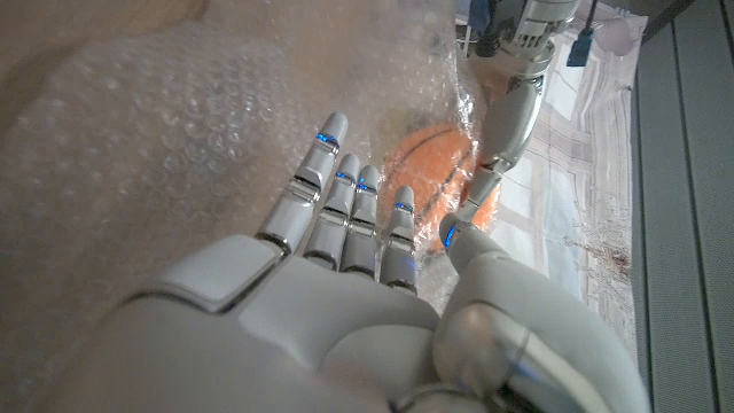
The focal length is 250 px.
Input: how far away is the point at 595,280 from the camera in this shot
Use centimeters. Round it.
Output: 60 centimeters.
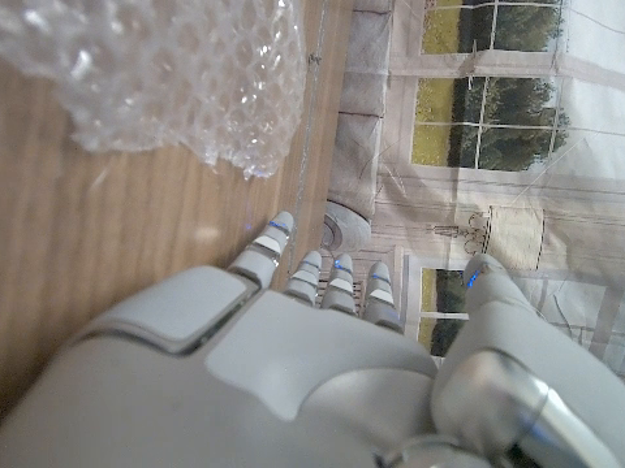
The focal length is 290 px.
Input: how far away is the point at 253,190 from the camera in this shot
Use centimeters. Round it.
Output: 18 centimeters.
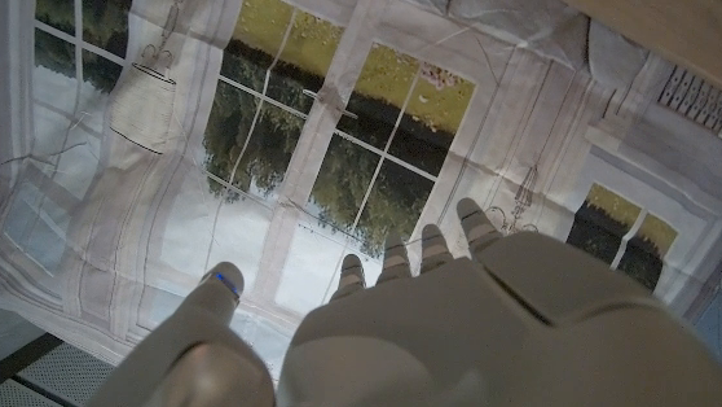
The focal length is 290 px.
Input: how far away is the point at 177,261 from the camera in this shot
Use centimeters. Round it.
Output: 47 centimeters.
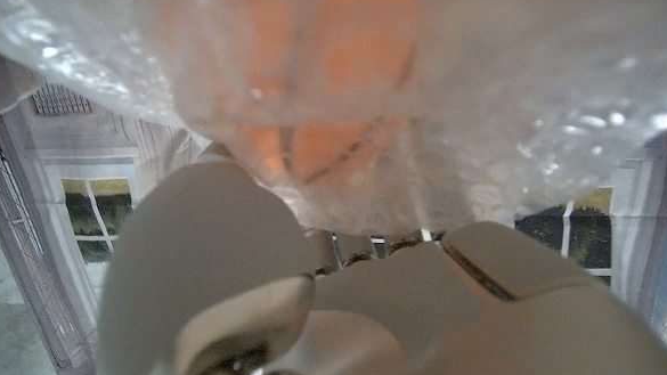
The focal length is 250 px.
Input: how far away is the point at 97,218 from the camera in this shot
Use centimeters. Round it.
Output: 55 centimeters.
